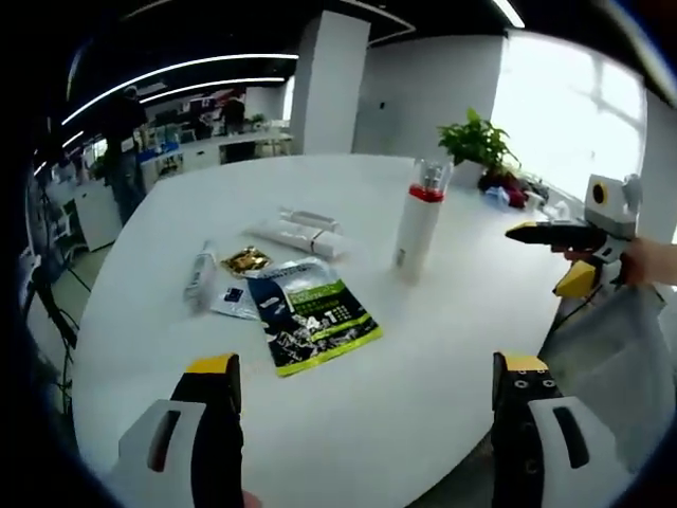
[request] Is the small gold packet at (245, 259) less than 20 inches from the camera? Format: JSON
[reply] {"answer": true}
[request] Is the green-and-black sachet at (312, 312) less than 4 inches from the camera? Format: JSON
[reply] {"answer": false}
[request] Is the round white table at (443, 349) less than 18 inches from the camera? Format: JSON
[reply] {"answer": true}
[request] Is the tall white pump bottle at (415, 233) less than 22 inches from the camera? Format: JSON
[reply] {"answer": true}
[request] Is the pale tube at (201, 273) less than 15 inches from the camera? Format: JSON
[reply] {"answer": true}
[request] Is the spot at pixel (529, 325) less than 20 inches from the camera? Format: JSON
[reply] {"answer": true}
